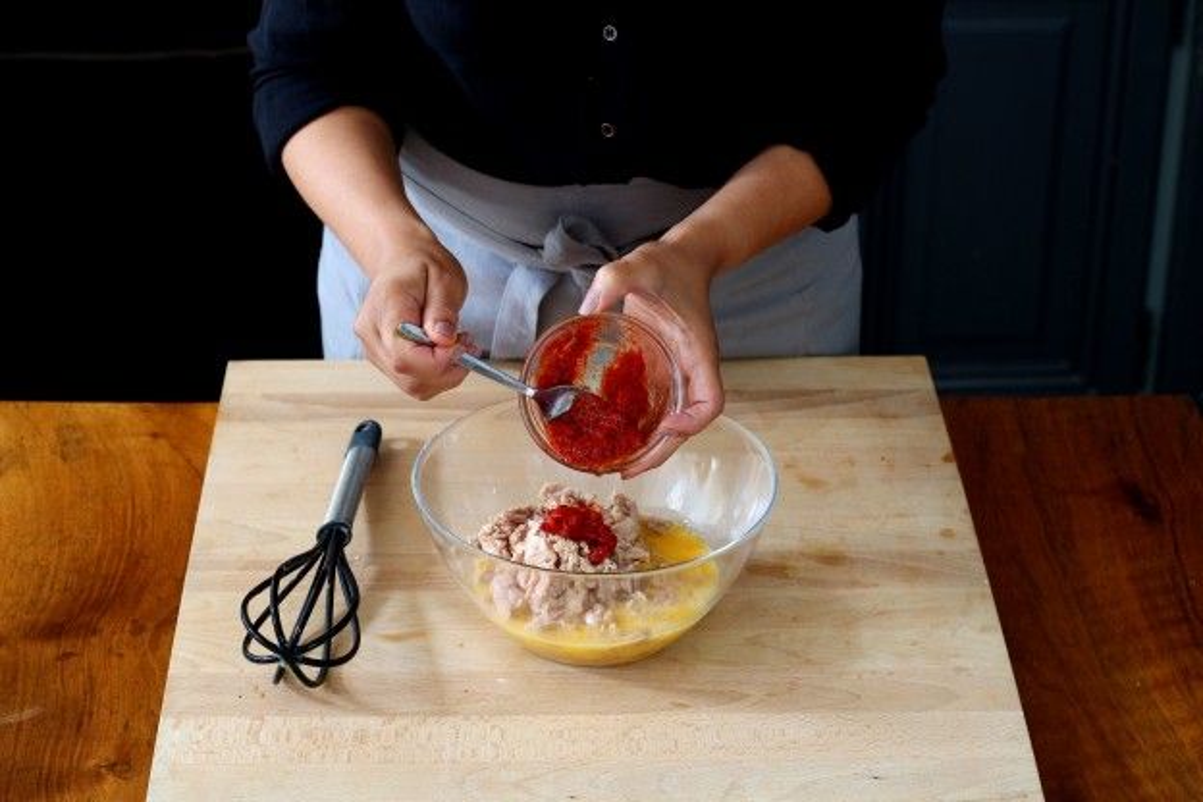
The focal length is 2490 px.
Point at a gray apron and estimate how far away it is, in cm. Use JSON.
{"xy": [581, 240], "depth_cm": 185.0}
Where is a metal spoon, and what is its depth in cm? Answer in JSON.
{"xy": [484, 369], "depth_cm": 153.4}
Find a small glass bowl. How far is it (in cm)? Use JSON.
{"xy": [594, 374], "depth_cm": 156.7}
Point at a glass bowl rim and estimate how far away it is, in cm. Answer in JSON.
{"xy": [660, 571], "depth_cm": 144.4}
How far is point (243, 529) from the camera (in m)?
1.626
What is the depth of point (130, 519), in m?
1.692
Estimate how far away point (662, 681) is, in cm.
149.2
